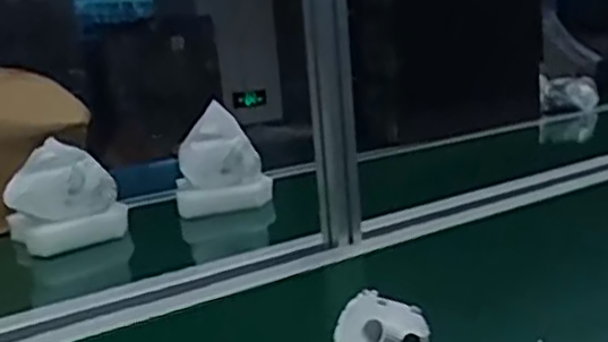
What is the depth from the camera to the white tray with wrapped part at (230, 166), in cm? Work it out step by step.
Edge pixels: (214, 98), (214, 215)
True span across the line of sight: about 18.1 cm
Span in the image = 215 - 98 = 117 px
Focal length: about 770 px
Depth = focal length * true span / span in the image = 770 * 18.1 / 117 = 119.1 cm
